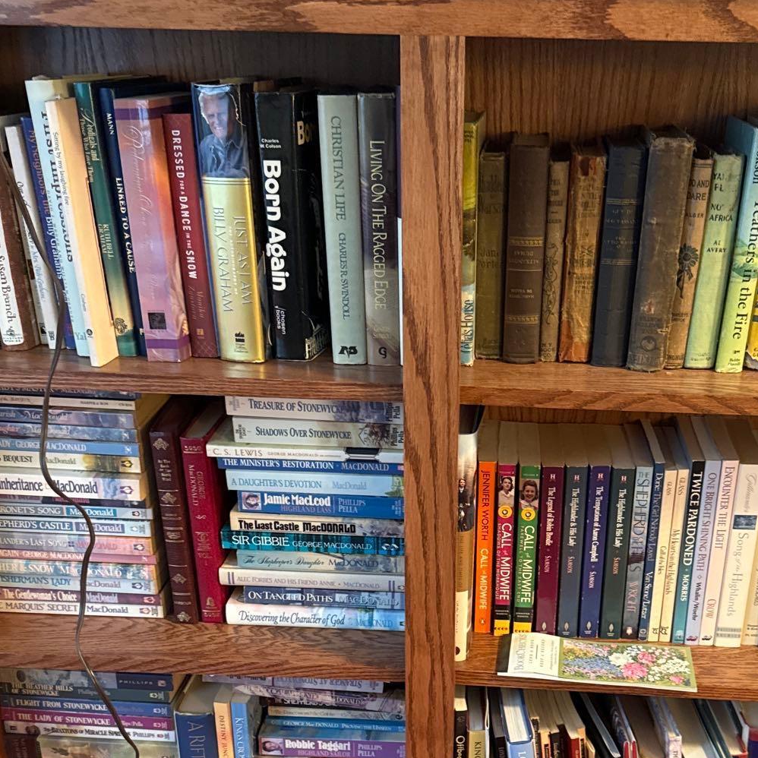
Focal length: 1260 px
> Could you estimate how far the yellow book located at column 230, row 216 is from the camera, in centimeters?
108.3 centimeters.
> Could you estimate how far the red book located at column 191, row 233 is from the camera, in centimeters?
109.8 centimeters.
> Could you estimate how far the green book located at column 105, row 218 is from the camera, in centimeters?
109.7 centimeters.
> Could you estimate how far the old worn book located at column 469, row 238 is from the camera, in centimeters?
108.0 centimeters.
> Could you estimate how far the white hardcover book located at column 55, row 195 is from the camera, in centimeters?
108.0 centimeters.
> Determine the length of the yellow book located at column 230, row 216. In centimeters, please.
23.9 centimeters.
